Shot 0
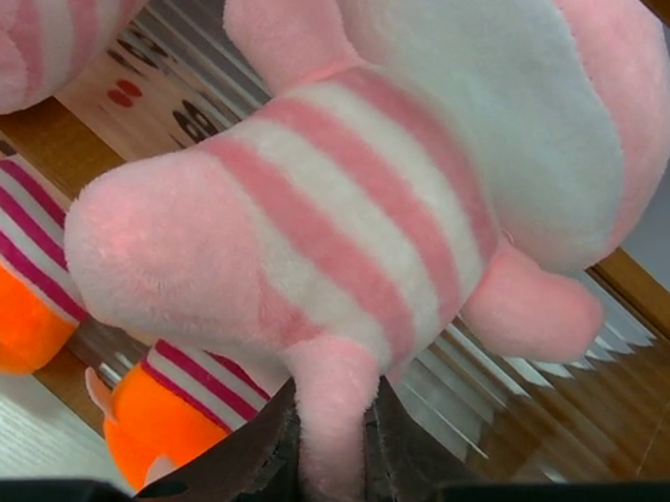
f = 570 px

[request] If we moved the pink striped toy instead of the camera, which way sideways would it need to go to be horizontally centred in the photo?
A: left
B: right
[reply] A
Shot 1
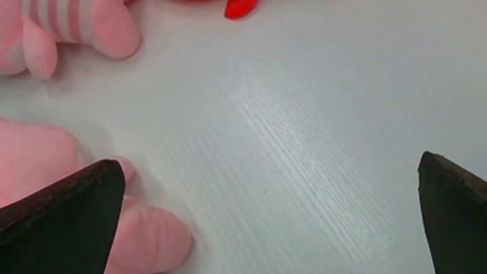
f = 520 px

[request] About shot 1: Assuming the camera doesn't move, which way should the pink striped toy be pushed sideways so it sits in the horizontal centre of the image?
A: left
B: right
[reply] B
